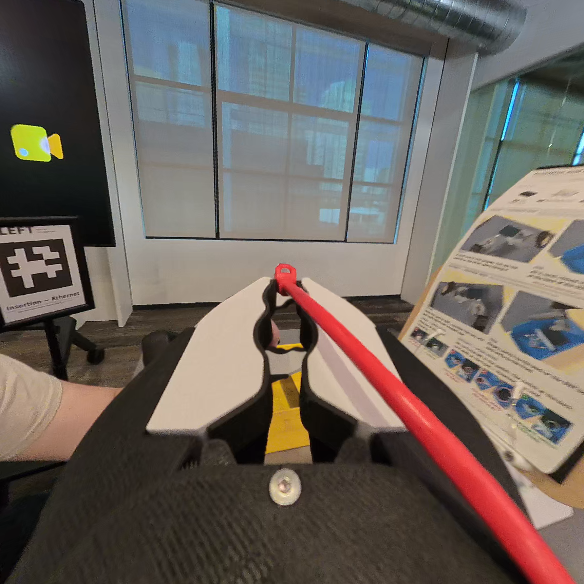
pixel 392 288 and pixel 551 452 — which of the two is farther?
pixel 392 288

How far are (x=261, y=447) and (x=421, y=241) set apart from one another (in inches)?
139.83

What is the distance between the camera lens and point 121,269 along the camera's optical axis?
256.1cm

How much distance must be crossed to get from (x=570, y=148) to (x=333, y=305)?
6.018 metres

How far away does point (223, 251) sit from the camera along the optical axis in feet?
9.775

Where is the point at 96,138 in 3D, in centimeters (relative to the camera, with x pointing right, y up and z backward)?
(-87.5, 68.7, -122.9)

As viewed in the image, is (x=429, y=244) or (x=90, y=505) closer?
(x=90, y=505)

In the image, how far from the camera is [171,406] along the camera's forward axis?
6.8cm

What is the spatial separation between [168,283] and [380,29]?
11.008 ft

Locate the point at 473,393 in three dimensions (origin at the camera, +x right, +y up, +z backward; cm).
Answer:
(27.2, -15.1, -40.8)

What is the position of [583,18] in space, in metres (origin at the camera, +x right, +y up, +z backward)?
(2.145, 2.010, -2.063)

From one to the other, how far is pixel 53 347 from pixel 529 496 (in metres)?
1.242

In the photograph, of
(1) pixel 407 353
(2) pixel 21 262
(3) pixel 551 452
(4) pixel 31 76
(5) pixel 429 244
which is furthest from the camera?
(5) pixel 429 244

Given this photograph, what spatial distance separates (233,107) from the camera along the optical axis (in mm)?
2675

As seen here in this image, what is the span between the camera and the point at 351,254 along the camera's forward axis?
11.312ft

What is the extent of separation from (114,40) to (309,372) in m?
3.298

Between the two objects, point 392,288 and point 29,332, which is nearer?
point 29,332

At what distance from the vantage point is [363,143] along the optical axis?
123.85 inches

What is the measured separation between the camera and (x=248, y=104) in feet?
8.882

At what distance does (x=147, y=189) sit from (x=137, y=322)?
1.284 meters

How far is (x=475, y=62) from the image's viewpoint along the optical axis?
2.735m

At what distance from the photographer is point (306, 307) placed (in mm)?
100

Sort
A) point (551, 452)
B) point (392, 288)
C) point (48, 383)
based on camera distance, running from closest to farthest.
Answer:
point (551, 452), point (48, 383), point (392, 288)
